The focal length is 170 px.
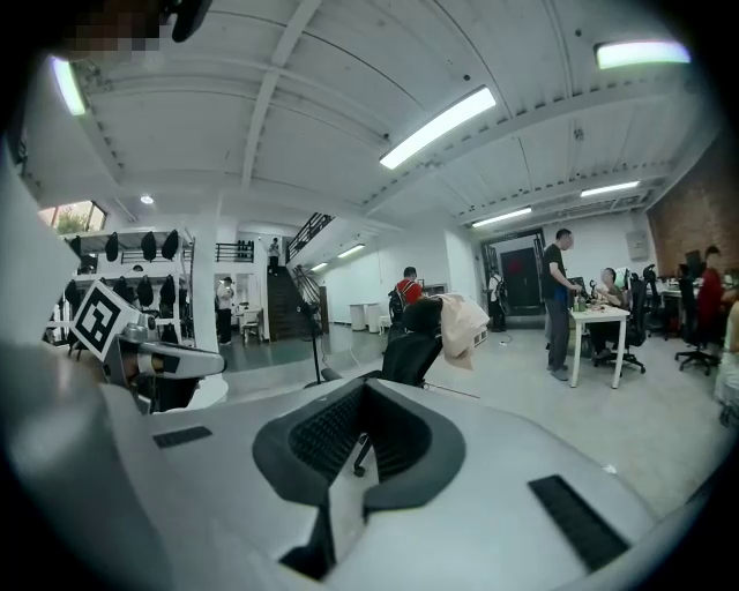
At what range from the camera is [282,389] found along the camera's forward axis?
206.1cm

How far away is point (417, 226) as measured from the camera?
3.795m

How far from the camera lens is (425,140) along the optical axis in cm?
127.2

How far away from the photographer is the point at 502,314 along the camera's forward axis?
401.6cm

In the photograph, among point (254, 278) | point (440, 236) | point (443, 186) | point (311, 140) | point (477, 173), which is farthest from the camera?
point (254, 278)

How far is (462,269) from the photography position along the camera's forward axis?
3.657 metres

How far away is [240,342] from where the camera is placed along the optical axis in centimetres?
360.8

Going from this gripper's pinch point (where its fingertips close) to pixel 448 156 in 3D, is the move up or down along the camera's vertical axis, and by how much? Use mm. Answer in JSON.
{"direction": "up", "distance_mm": 1808}

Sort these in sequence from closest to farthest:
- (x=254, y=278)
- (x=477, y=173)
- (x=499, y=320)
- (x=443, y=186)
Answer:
(x=477, y=173)
(x=443, y=186)
(x=499, y=320)
(x=254, y=278)

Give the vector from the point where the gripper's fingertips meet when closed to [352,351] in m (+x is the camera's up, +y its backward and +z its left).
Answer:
(-0.965, -2.838, 0.272)

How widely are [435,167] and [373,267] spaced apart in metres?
3.469

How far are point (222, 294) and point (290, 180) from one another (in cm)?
311.8

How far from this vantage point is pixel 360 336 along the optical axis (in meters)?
4.037

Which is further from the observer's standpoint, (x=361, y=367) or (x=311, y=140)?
(x=361, y=367)

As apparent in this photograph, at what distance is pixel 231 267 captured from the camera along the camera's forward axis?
21.087 ft

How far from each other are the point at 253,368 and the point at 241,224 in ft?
25.552

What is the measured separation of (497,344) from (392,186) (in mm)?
3696

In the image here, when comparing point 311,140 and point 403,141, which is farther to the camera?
point 311,140

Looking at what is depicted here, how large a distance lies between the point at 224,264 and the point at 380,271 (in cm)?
672.4

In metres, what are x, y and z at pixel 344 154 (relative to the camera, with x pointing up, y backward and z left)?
(1.788, -1.884, 0.309)

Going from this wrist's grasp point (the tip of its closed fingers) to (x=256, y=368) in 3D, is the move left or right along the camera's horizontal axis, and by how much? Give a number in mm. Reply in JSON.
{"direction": "left", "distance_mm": 1521}

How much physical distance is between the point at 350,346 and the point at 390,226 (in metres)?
2.665

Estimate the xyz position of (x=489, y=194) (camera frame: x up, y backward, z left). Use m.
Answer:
(1.937, -2.757, -2.357)

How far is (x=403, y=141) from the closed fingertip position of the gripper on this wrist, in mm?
1921

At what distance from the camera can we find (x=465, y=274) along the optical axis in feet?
12.302

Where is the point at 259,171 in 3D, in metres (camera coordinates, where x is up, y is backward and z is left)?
(1.711, -1.918, 1.537)

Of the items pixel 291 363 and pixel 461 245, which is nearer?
pixel 291 363
